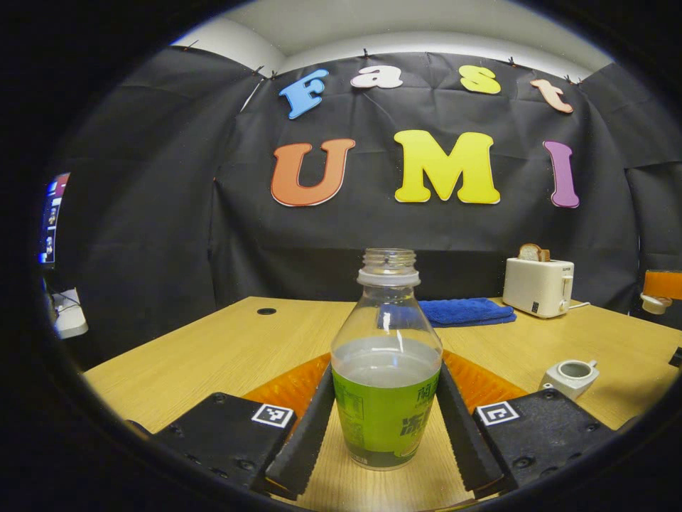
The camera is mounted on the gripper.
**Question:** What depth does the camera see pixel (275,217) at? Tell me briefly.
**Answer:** Somewhere near 0.710 m.

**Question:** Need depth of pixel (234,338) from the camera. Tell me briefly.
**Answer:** Depth: 0.378 m.

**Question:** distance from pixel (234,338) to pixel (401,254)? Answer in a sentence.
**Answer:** The distance is about 0.404 m.

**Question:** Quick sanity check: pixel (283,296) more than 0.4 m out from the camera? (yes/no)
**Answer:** yes

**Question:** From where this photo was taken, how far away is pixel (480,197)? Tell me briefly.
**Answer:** Estimated at 0.565 m.

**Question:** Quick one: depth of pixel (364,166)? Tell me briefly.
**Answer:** 0.649 m.

